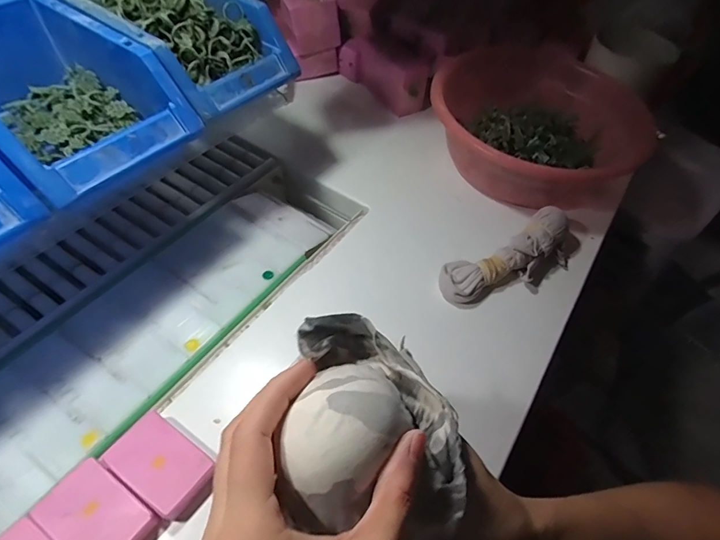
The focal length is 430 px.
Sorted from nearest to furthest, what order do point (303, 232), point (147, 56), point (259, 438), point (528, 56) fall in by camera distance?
1. point (259, 438)
2. point (147, 56)
3. point (303, 232)
4. point (528, 56)

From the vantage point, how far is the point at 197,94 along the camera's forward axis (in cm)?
36.6

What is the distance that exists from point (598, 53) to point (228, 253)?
1.799 feet

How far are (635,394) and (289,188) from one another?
81.4cm

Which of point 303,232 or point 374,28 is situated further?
point 374,28

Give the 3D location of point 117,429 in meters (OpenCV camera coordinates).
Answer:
(-0.183, 0.122, 0.347)

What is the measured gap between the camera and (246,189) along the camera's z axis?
53.0 cm

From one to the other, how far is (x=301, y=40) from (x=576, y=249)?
0.474 m

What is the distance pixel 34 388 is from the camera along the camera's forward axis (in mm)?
365

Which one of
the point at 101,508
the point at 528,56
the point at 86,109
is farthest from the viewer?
the point at 528,56

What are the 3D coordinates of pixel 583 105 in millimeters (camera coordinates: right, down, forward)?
(303, -223, 548)

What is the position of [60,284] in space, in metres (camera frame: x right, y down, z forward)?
(-0.278, 0.014, 0.431)

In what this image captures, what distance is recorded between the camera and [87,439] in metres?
0.341

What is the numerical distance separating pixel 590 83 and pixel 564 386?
665mm

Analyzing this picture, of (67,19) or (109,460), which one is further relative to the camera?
(67,19)

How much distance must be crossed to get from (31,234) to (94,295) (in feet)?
0.352

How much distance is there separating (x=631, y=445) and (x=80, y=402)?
1004 millimetres

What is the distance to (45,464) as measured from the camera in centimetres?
33.0

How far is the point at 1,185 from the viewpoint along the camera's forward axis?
0.288 meters

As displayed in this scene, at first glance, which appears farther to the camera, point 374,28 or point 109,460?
point 374,28

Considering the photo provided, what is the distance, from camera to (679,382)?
0.782 m

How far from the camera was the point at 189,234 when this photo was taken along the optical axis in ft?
1.510

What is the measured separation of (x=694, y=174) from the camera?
1.986ft
